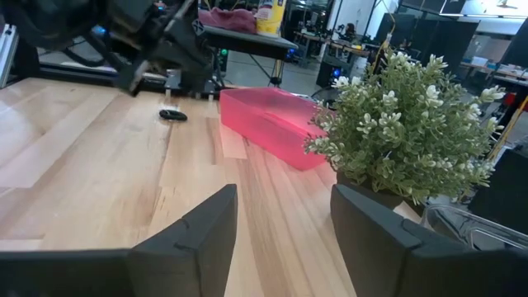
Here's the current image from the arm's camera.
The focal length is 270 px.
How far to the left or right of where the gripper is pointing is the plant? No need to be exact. Right 5 inches.
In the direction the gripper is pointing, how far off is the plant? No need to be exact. 5 inches.
